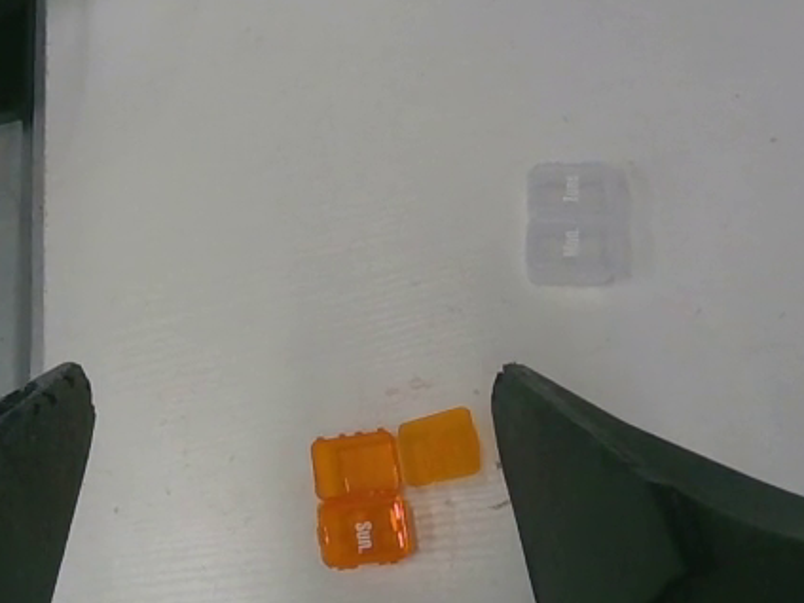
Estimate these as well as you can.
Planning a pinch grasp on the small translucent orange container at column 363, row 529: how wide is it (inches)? about 1.2 inches
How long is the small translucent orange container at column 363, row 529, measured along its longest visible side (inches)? about 1.6 inches
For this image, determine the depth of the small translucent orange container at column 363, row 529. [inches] about 12.7 inches
